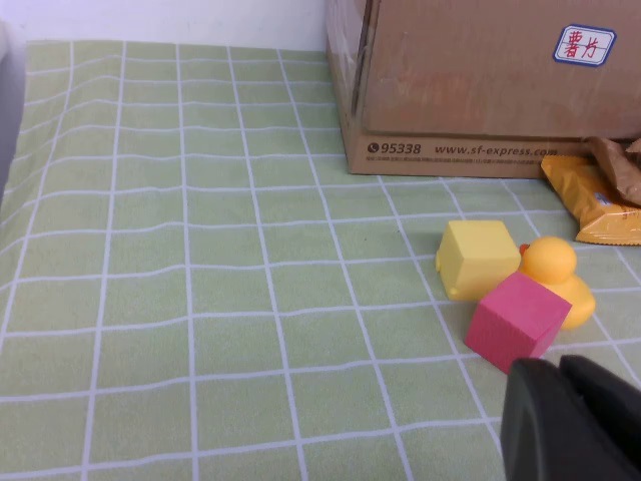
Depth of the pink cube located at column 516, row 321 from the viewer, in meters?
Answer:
The depth is 0.318 meters.
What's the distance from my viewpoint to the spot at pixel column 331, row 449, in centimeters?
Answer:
The camera is 29.1 centimeters from the spot at pixel column 331, row 449.
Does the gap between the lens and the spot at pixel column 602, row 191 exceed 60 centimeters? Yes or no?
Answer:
No.
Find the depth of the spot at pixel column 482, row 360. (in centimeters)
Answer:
Maybe 34.2 centimeters.
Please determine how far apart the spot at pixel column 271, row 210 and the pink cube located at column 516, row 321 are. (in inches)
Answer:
~7.2 inches
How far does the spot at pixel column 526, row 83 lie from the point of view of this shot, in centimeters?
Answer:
41.6 centimeters from the camera.
